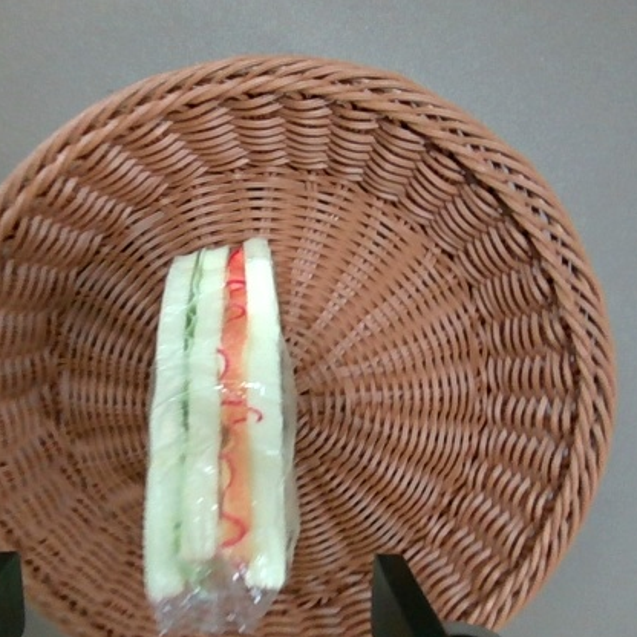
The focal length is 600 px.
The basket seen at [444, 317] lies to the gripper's right.
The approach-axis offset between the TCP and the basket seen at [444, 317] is 0.129 metres.
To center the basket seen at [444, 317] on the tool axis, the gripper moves 0.107 metres to the right and 0.058 metres up.
